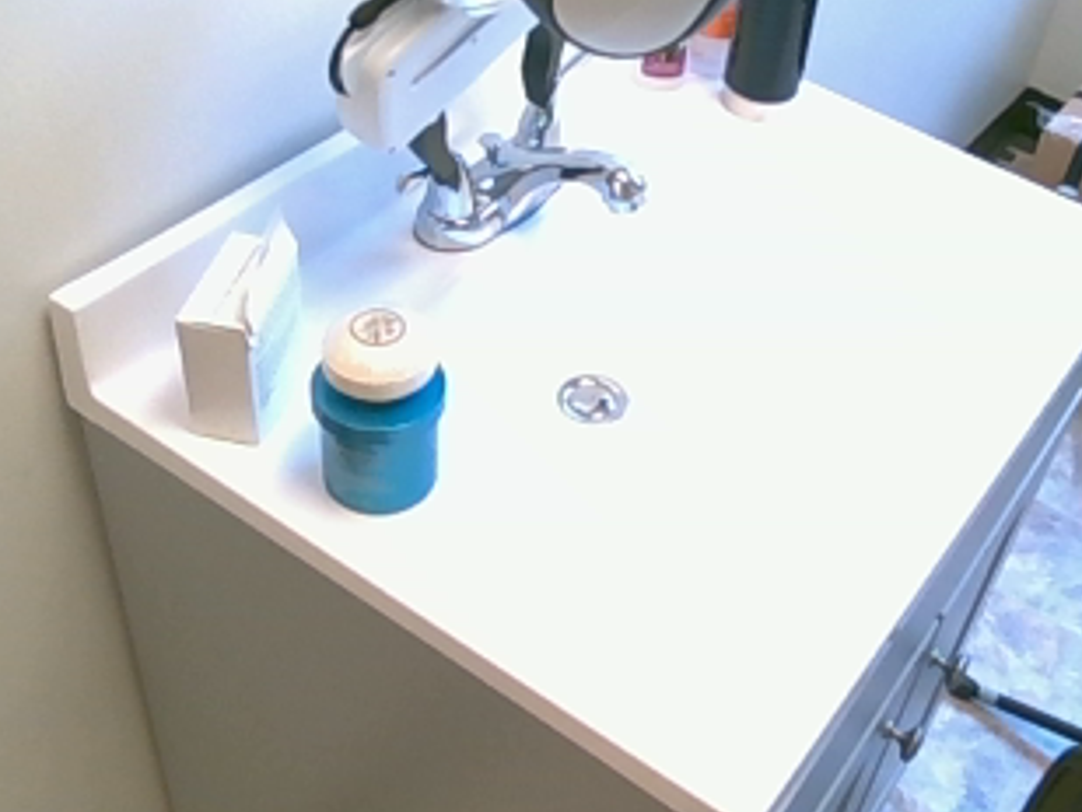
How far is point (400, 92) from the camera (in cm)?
74.1
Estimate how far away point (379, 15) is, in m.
0.71
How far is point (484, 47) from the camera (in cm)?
78.3
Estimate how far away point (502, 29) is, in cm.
78.7
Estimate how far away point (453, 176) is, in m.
0.86
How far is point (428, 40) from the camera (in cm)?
73.1
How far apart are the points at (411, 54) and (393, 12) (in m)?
0.02
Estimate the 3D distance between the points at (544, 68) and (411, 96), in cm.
14.2
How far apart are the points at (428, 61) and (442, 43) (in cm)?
1.2
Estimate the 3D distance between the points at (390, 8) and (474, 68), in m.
0.09
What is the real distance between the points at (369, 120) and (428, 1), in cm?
7.1
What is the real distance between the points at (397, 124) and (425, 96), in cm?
2.3
